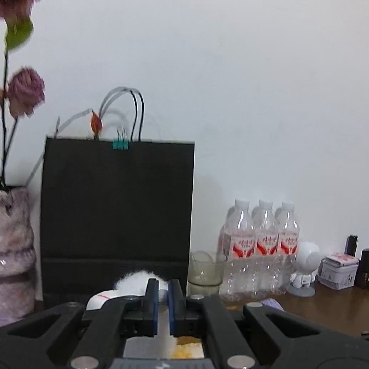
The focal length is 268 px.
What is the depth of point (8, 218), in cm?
38.7
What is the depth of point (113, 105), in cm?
49.5
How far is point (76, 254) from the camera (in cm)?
42.0
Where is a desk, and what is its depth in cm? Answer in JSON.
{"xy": [327, 307], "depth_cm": 51.7}
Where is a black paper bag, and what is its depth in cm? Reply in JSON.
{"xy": [117, 216], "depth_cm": 42.9}
